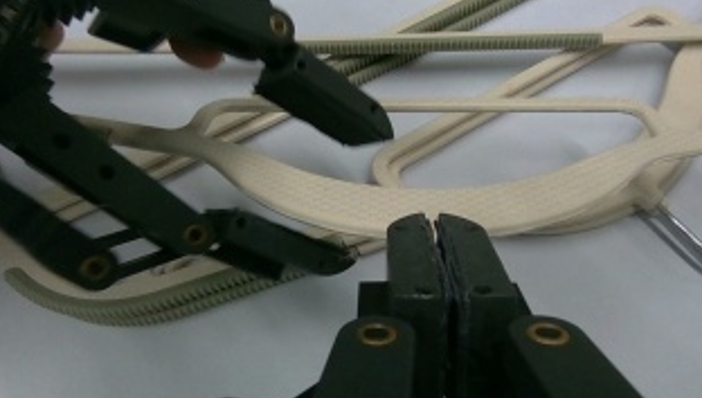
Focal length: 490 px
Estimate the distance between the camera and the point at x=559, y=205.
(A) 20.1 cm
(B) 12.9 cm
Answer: B
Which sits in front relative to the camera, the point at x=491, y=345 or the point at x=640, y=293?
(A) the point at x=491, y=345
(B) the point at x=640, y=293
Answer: A
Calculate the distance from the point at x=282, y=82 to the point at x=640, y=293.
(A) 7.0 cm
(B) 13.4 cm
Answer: B
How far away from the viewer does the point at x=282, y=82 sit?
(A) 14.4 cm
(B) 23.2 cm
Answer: A
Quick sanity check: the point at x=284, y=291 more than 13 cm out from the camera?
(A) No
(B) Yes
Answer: B
